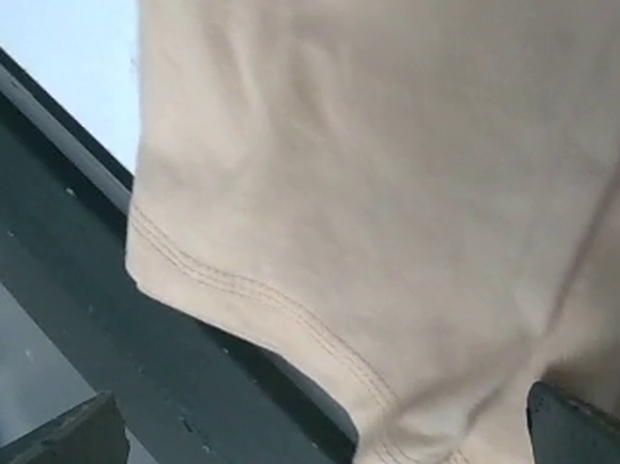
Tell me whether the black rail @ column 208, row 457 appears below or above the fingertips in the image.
below
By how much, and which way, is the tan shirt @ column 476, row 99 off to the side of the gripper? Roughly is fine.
right: 0.03 metres
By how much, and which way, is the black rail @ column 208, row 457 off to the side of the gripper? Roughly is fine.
left: 0.05 metres
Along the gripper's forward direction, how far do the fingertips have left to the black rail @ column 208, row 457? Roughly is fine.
0.07 metres
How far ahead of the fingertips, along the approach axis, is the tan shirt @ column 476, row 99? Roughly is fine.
0.03 metres
